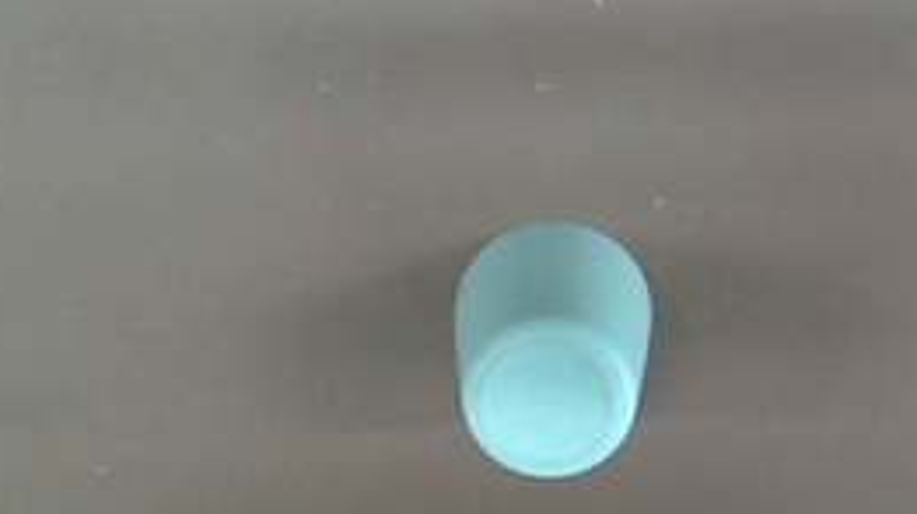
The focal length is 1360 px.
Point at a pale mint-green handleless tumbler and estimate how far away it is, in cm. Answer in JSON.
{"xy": [558, 305], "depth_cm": 44.3}
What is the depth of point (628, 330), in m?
0.461
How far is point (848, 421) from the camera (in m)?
0.535
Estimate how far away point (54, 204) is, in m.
0.504
